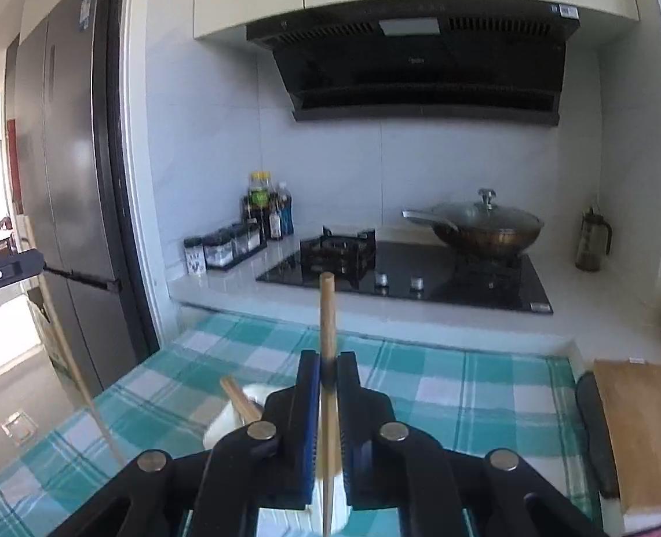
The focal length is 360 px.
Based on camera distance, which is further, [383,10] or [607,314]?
[383,10]

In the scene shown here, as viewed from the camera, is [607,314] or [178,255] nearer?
[607,314]

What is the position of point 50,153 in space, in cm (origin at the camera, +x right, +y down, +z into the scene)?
(-102.2, -41.9, 95.6)

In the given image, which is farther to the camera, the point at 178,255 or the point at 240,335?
the point at 178,255

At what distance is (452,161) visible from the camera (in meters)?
1.115

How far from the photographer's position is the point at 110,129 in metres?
0.759

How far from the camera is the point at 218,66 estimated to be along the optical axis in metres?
1.019

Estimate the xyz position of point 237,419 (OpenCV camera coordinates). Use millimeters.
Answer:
(-113, 183, 395)

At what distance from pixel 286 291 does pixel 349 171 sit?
22.83 inches

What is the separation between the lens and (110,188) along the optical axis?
82.7 centimetres

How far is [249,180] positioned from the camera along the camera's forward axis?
129.7cm

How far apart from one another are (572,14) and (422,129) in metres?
0.656

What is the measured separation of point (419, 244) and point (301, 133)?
597 mm

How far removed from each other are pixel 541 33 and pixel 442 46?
293 millimetres

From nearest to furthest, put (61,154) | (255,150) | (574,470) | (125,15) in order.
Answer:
1. (574,470)
2. (125,15)
3. (61,154)
4. (255,150)

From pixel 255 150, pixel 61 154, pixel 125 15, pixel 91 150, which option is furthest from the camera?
pixel 255 150

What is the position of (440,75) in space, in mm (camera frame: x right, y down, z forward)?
(325, -564, 900)

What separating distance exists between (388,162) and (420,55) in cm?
40.7

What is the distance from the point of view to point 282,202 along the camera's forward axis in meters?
1.302

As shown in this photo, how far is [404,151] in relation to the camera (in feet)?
3.816

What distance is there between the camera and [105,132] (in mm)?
769

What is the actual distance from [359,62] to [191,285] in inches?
32.25

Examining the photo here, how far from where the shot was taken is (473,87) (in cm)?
88.6
